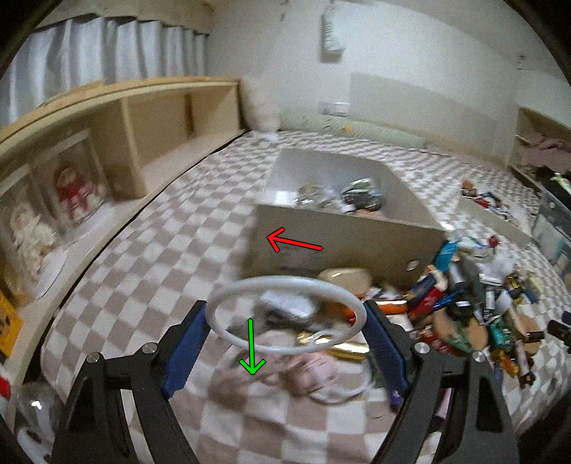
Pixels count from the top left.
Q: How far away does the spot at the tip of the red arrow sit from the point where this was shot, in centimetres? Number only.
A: 27.5
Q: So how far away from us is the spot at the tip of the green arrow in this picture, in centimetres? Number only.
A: 19.6
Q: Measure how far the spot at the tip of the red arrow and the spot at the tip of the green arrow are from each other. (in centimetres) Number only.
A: 16.0
